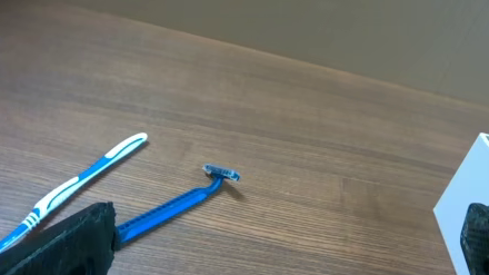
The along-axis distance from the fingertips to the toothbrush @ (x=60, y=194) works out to 14.4 centimeters.
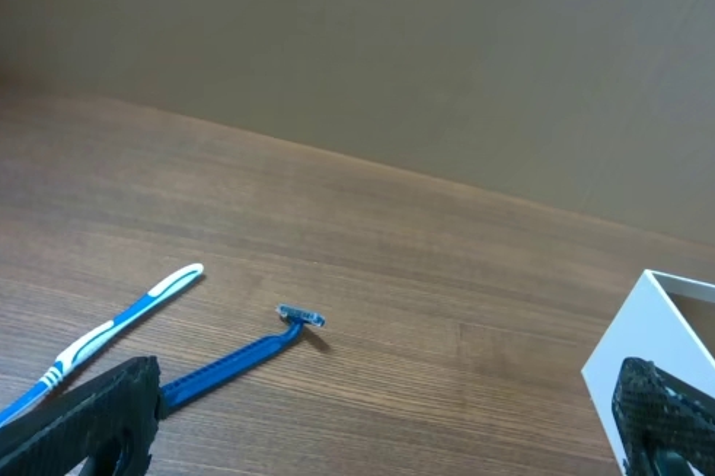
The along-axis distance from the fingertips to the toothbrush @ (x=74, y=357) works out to 13.2 centimeters.
